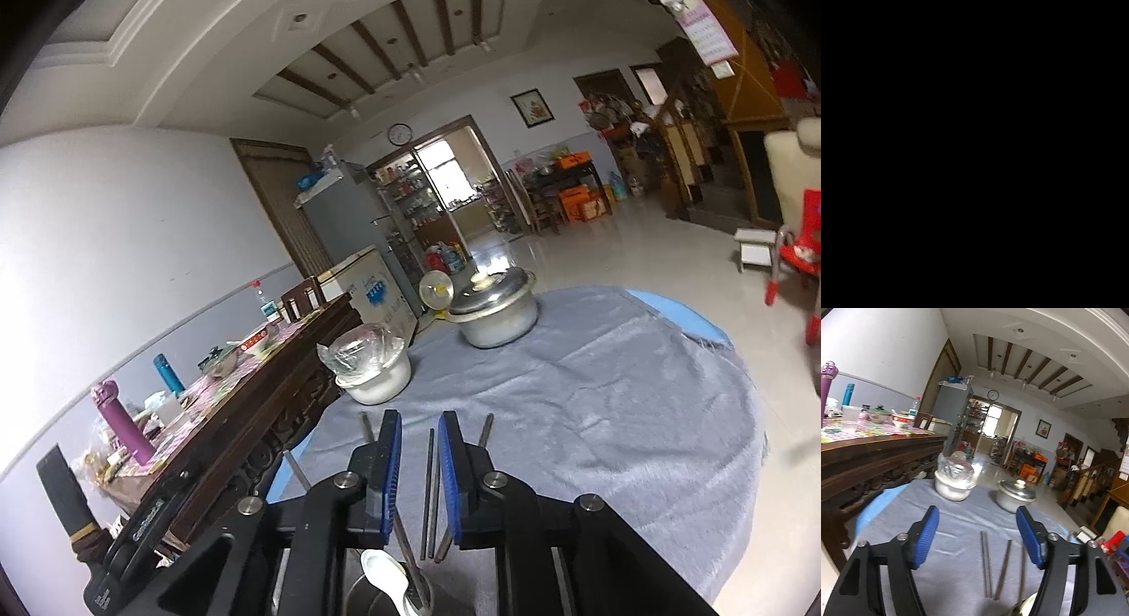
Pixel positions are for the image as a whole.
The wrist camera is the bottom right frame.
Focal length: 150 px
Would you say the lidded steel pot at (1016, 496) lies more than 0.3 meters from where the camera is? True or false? True
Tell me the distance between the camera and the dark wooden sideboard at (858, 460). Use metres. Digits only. 0.289
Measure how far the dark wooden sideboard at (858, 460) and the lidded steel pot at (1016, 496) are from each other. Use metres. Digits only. 0.607
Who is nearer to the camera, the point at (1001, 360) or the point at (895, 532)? point at (895, 532)
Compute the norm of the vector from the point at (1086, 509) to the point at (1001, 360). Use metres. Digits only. 3.998
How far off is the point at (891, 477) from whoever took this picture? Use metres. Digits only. 0.504
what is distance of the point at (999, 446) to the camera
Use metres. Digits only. 5.236
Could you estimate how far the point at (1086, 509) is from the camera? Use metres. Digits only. 2.324
